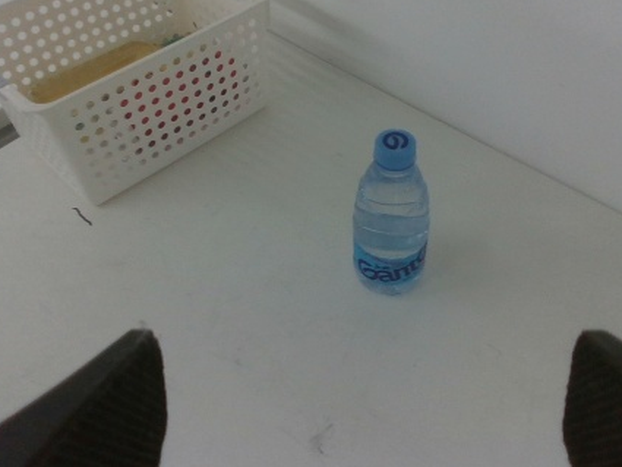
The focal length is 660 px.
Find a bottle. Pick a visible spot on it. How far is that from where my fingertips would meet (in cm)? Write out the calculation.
Where the fingertips would meet: pixel (361, 385), depth ≈ 11.9 cm
Bottle: pixel (391, 205), depth ≈ 50.6 cm
Ahead = object depth − fingertip depth = 50.6 − 11.9 = 38.7 cm
Right of the fingertips ≈ 4.7 cm
Down from the fingertips ≈ -3.3 cm
Total distance = √(ahead² + right² + down²) = √(38.7² + 4.7² + (-3.3)²) = 39.1 cm
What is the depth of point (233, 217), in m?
0.652
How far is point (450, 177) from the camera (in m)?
0.689
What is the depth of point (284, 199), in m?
0.669
